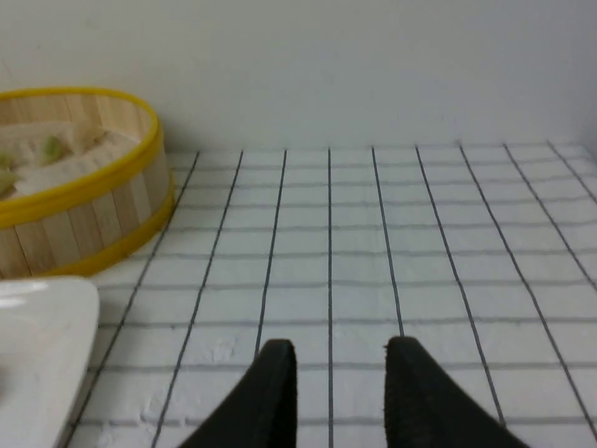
1. Distance of the basket at <42, 230> from camera < 600 mm?
A: No
B: Yes
B
2. What depth does the camera see the plate at <4, 311> at?
A: 236 mm
B: 366 mm
B
3. Figure out whether the point at <297, 172> or the point at <288, 222> is nearer the camera.
A: the point at <288, 222>
B: the point at <297, 172>
A
4. If I'm looking through this camera, how far away is the point at <590, 185>?
A: 309 mm
B: 512 mm
B
